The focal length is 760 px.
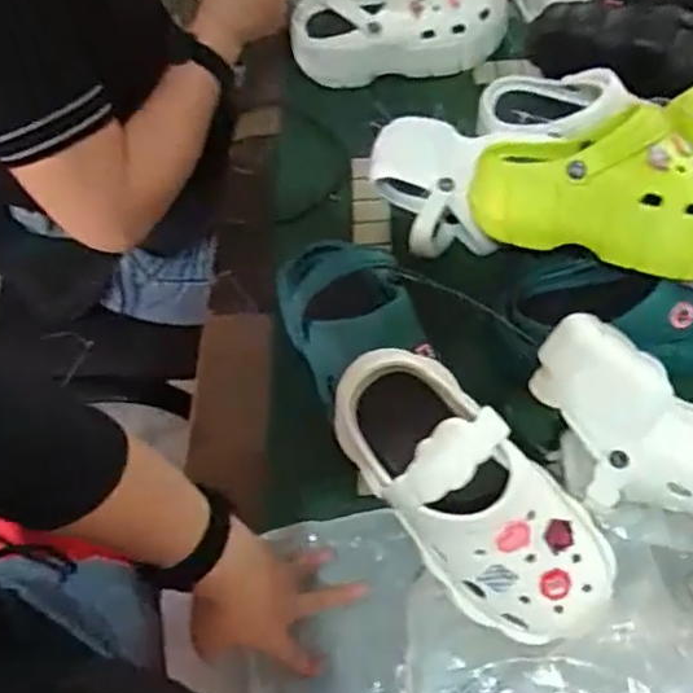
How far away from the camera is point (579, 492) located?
1.895 ft

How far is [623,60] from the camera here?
769 millimetres

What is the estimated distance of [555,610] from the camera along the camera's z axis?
531mm

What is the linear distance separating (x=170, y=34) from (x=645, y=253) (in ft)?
2.532

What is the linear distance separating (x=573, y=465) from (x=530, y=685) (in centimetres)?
17.2

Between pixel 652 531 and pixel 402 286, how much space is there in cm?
29.5

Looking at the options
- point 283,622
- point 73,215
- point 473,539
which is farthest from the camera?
point 73,215

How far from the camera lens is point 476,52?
87.2cm

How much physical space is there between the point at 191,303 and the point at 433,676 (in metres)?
0.579

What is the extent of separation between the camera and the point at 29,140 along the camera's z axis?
2.294 feet

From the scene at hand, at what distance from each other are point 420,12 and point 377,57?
7.3cm

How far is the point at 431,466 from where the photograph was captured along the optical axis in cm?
49.1

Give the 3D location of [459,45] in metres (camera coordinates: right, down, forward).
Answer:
(0.132, -0.348, 0.865)

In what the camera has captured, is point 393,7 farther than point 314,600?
Yes

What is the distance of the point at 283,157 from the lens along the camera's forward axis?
917mm

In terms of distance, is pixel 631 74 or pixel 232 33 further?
pixel 232 33

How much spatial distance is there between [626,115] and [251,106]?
476 millimetres

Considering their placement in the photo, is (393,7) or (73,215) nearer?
(73,215)

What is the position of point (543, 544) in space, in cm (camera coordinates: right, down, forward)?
(14.2, 14.3, 52.6)

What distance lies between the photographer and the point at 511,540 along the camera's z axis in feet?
1.714

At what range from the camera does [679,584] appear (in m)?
0.584

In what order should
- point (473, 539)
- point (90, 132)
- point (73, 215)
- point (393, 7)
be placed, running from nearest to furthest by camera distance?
point (473, 539) < point (90, 132) < point (73, 215) < point (393, 7)

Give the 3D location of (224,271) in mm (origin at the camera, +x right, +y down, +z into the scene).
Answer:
(-123, -79, 833)
